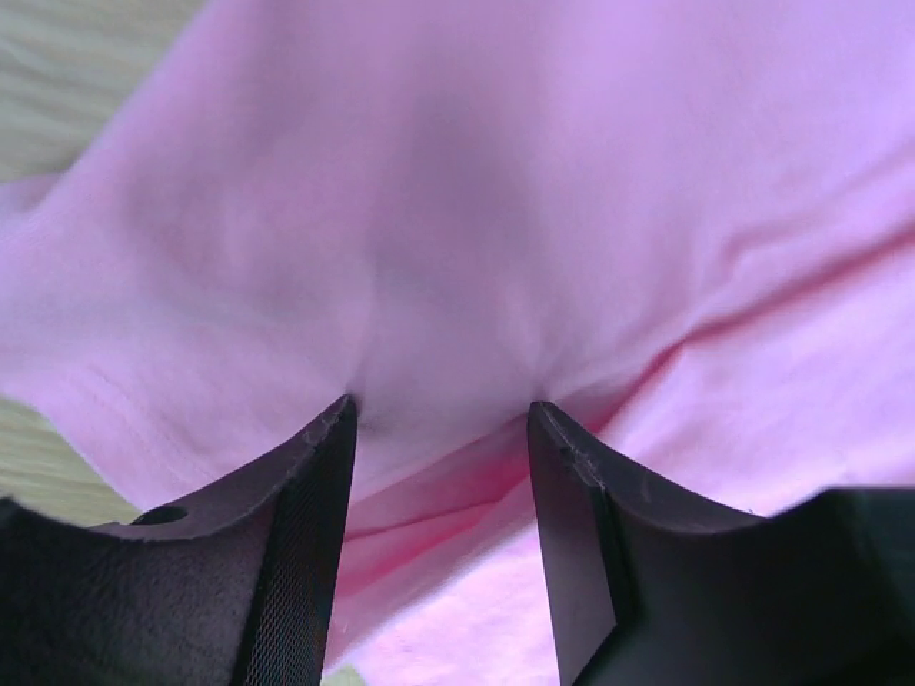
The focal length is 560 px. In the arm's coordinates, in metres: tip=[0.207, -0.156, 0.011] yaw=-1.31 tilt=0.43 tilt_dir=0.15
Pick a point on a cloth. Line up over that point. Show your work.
Cloth: pixel (572, 186)
Going straight down, the gripper lands at: (446, 413)
Offset right in the image: about 0.028 m
Offset up in the image: about 0.060 m
Image right, in the arm's axes = (cos(yaw), sin(yaw)) = (cos(-1.31), sin(-1.31)) = (0.258, -0.966)
Image up, in the arm's axes = (-sin(yaw), cos(yaw)) = (0.966, 0.258)
Move = offset right * image right + offset up * image up = 0.028 * (0.258, -0.966) + 0.060 * (0.966, 0.258) = (0.065, -0.012) m
New position = tip + move = (0.207, -0.156) + (0.065, -0.012) = (0.272, -0.168) m
Length of the move = sqrt(0.065^2 + (-0.012)^2) = 0.066 m
Lined up before moving (within 0.02 m)? 0.066 >= 0.02, so no
